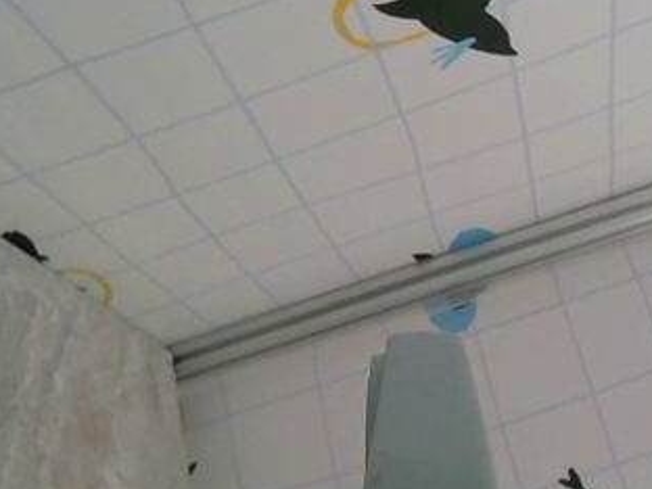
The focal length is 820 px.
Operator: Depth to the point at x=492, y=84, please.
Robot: Somewhere near 58.9 cm.
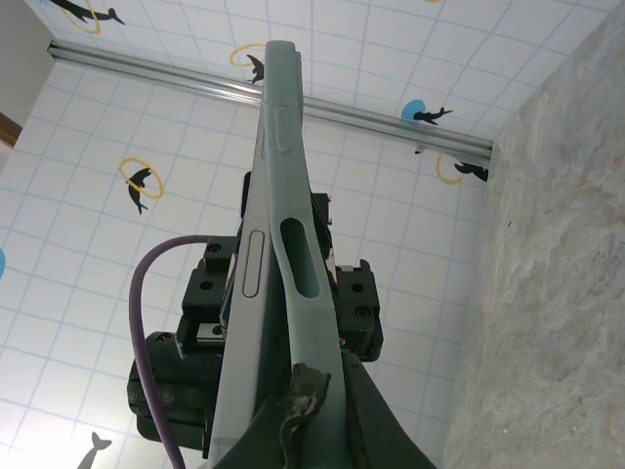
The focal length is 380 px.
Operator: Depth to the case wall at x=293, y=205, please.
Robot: Somewhere near 9.4 cm.
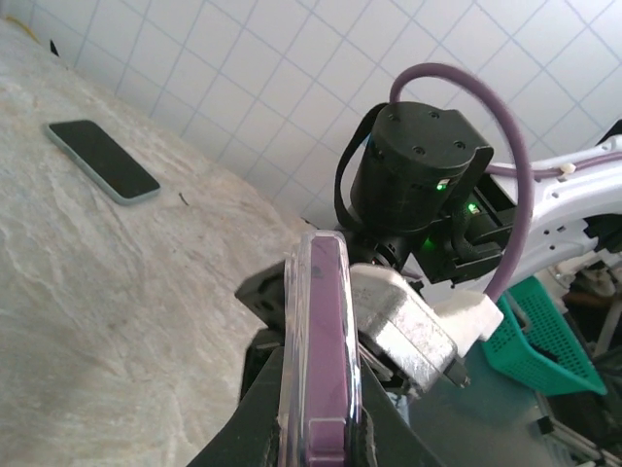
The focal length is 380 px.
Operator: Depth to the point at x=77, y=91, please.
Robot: Somewhere near 57.6 cm.
